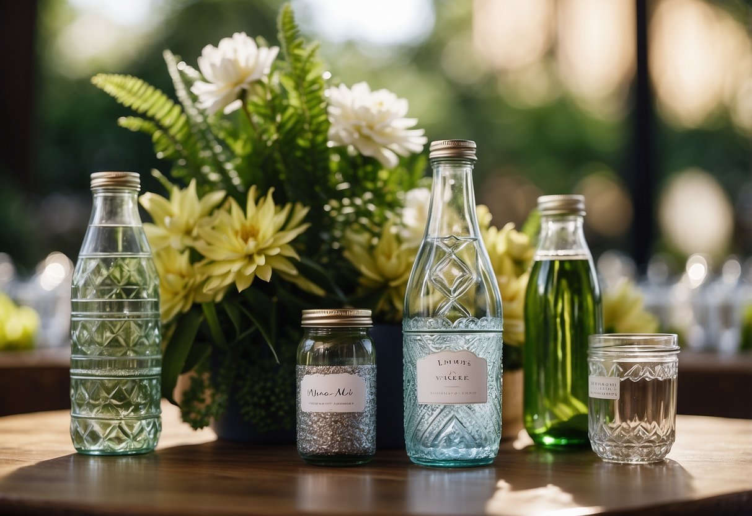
Need the embossed glass bottle near 452,327's length. Report lengths in cm.
Answer:
about 27.9 cm
what depth is the dark blue vase at
Report lengths in cm.
Answer:
about 121.5 cm
I need the width of the ribbed glass tumbler. Report lengths in cm.
Answer:
about 7.4 cm
Estimate the embossed glass bottle near 452,327's real width, not how big it looks in the image. Report lengths in cm.
Answer:
about 8.5 cm
How far away does the green glass bottle near 560,326 sit from the point where this was shot (cm)?
Answer:
about 122.2 cm
Determine whether the green glass bottle near 560,326 is wider than 4 cm. Write 1 for yes and 0 for no.
Answer:
1
What depth does the camera see the small mason jar near 336,388 at (cm)?
Answer:
about 110.4 cm
